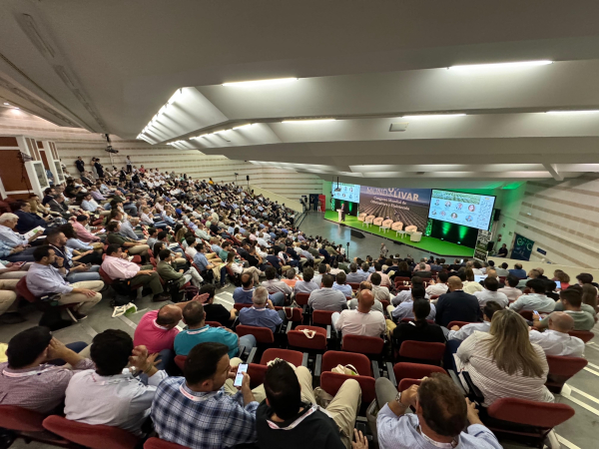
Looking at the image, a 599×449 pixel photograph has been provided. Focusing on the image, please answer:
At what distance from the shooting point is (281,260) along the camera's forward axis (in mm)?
8516

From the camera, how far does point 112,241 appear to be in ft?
17.0

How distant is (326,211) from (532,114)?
24.4 metres

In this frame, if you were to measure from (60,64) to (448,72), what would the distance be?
4657 mm

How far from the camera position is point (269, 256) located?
7.80 meters

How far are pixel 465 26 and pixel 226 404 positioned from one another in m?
2.89

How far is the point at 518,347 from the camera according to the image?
6.49 feet

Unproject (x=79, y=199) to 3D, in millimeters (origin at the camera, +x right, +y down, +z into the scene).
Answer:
(-7430, -859, 8289)

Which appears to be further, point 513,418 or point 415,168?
point 415,168

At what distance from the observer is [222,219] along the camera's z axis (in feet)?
45.9

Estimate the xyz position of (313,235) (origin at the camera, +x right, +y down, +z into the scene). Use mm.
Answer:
(1151, 913, 19531)

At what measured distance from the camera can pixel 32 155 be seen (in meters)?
8.25

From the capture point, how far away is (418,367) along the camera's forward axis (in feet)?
7.47

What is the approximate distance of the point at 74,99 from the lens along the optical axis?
4.74m

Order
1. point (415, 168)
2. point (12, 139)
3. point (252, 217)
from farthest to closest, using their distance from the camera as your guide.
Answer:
1. point (252, 217)
2. point (415, 168)
3. point (12, 139)

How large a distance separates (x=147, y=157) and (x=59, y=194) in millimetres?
16484

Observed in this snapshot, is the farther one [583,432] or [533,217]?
[533,217]

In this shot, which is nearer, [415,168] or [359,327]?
[359,327]

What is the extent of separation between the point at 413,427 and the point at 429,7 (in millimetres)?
2505

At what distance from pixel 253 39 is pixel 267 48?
0.15 metres

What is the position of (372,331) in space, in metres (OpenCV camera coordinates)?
(0.90, 1.32, 3.02)

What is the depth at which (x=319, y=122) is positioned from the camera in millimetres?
5535

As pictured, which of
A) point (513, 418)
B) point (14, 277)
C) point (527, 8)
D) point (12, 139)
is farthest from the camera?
point (12, 139)
